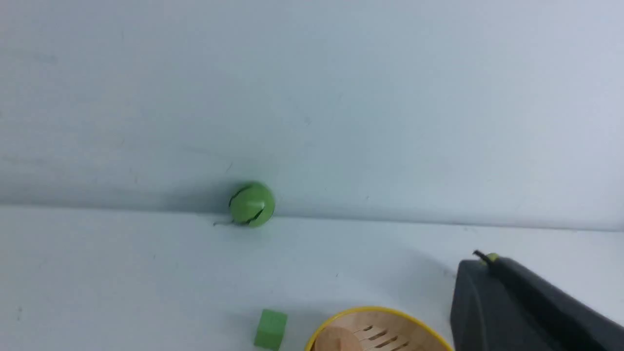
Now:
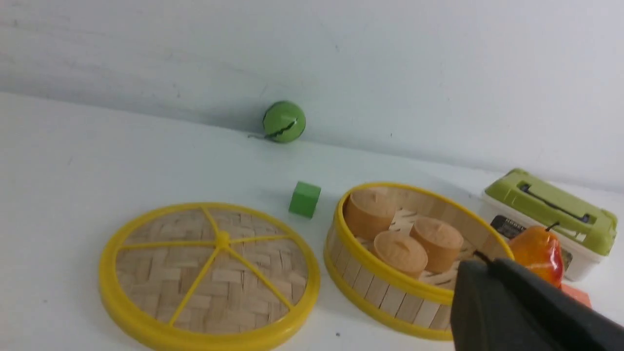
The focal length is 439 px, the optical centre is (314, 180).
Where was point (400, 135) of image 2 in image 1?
[377, 198]
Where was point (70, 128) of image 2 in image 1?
[12, 249]
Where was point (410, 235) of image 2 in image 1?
out of view
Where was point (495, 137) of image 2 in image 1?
[478, 193]
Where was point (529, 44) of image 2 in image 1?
[519, 108]
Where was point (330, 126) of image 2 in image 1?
[301, 195]
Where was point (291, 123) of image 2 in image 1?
[259, 211]
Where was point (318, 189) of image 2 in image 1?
[284, 317]
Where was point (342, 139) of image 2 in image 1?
[315, 206]
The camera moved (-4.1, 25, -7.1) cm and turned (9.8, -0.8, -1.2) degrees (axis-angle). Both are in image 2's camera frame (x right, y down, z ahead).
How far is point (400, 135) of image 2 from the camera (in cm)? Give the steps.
Match in image 1: (377, 198)
Lens distortion: small
With the camera's turn undone = (377, 198) rotated by (-9.8, 0.8, 1.2) degrees = (384, 276)
Parallax in y = 276 - 135 = 141 px
Pixels from centre = 276 - 180 = 96 px
Depth = (focal length · move down - pixels from centre · move ahead) / parallax = (439 · 25 - 96 · (-7.1)) / 141 = (10975 - (-681.6)) / 141 = 11656.6 / 141 = 82.7 cm
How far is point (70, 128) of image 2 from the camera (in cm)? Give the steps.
Match in image 1: (12, 249)
Lens distortion: small
With the camera's turn undone = (12, 249) rotated by (-9.8, 0.8, 1.2) degrees = (6, 321)
Parallax in y = 321 - 128 = 193 px
Pixels from centre = 321 - 180 = 141 px
Depth = (focal length · move down - pixels from centre · move ahead) / parallax = (439 · 25 - 141 · (-7.1)) / 193 = (10975 - (-1001.1)) / 193 = 11976.1 / 193 = 62.1 cm
